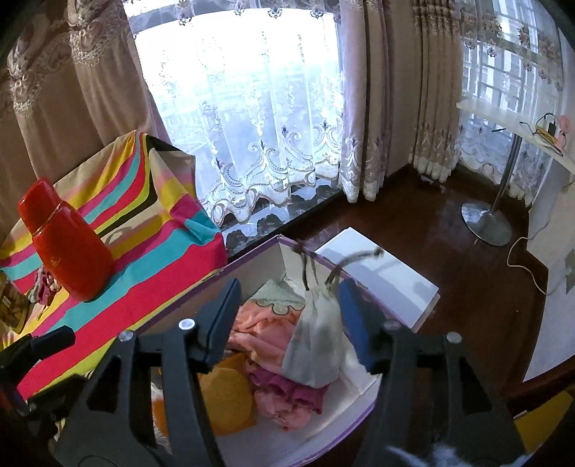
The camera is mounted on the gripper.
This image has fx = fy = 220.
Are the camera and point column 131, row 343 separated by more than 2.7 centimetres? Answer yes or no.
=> yes
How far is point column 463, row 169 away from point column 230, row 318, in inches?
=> 75.5 inches
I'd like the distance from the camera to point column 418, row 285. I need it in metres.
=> 0.345 metres
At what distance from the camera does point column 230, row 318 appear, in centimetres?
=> 9.6 centimetres
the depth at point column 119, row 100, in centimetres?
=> 43.8 centimetres
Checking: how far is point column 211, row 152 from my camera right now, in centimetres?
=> 80.6 centimetres
